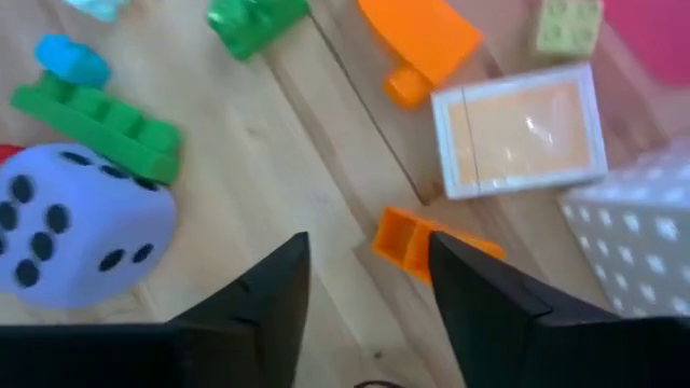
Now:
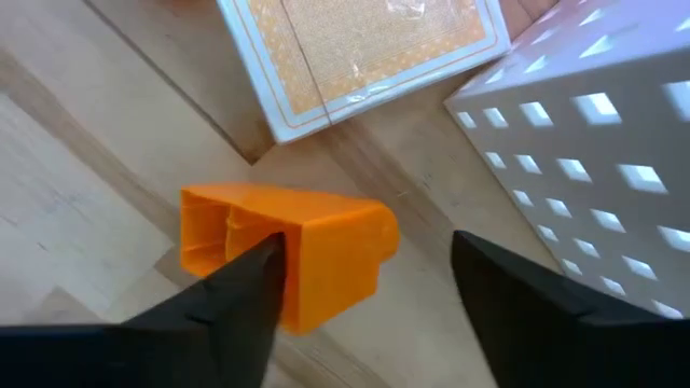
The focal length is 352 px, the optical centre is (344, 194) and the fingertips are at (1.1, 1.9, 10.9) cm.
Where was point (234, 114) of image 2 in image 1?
[421, 175]
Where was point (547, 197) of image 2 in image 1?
[614, 273]
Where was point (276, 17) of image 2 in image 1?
[463, 127]
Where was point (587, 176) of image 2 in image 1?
[632, 261]
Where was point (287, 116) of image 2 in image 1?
[456, 184]
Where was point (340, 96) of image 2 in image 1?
[489, 180]
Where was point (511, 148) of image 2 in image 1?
[594, 236]
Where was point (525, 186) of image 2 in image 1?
[603, 264]
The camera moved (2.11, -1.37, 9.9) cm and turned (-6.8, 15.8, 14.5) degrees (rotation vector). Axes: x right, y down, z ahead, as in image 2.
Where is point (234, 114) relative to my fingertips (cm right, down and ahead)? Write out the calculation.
Same point in image 1: (421, 175)
Lens distortion: small
With the camera's turn undone = (421, 175) rotated by (6.8, -15.8, -14.5) degrees = (312, 127)
Shift in x = 312 - 234 = 78 px
Pixels from centre = 312 - 344 = -32 px
Depth = (focal length * move right - pixels from centre * move ahead) / shift = (352 * 2.11 - (-32) * 9.9) / 78 = (742.72 - (-316.8)) / 78 = 1059.52 / 78 = 13.6 cm
Right of the camera = (x - centre x) * depth / focal length = (234 - 344) * 13.6 / 352 = -4.2 cm
Down from the camera = (y - centre y) * depth / focal length = (114 - 194) * 13.6 / 352 = -3.1 cm
Offset = (right, down, depth) - fingertips = (-4.2, -3.1, 13.6) - (1.1, 1.9, 10.9) = (-5.3, -5.0, 2.7) cm
Would closing now pinch that exact spot? no
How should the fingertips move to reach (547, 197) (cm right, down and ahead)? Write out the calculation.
Same point in image 1: (614, 273)
Lens distortion: small
With the camera's turn undone = (614, 273) rotated by (6.8, -15.8, -14.5) degrees = (487, 174)
Shift in x = 487 - 547 = -60 px
Pixels from centre = 487 - 344 = 143 px
Depth = (focal length * move right - pixels from centre * move ahead) / shift = (352 * 2.11 - 143 * 9.9) / (-60) = (742.72 - 1415.7) / (-60) = -672.98 / (-60) = 11.2 cm
Right of the camera = (x - centre x) * depth / focal length = (547 - 344) * 11.2 / 352 = 6.5 cm
Down from the camera = (y - centre y) * depth / focal length = (197 - 194) * 11.2 / 352 = 0.1 cm
Offset = (right, down, depth) - fingertips = (6.5, 0.1, 11.2) - (1.1, 1.9, 10.9) = (5.4, -1.8, 0.3) cm
Would closing now pinch that exact spot? no
